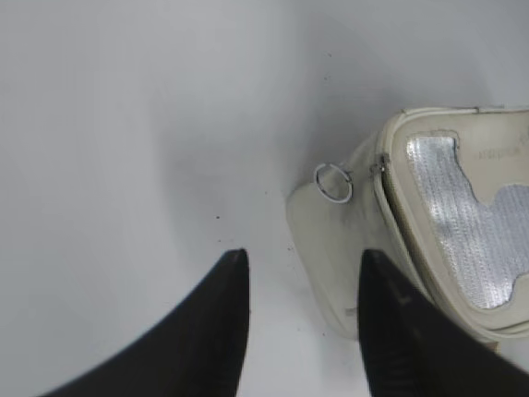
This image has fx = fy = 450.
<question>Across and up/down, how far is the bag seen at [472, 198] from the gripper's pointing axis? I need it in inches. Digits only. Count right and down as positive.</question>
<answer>[+4.2, +1.9]</answer>
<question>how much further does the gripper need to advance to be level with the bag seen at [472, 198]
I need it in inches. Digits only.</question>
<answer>6.2</answer>
